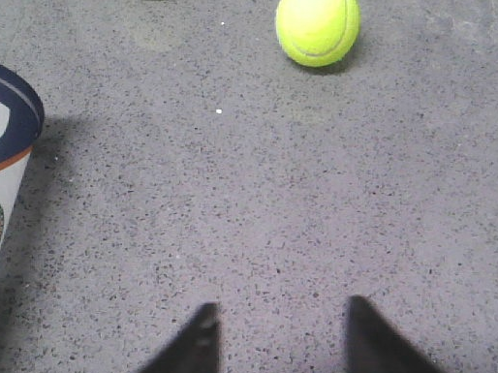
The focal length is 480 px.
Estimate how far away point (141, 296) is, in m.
0.281
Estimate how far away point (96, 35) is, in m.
0.413
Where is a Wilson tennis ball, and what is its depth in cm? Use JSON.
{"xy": [318, 15], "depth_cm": 35.8}
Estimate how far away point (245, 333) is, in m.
0.270
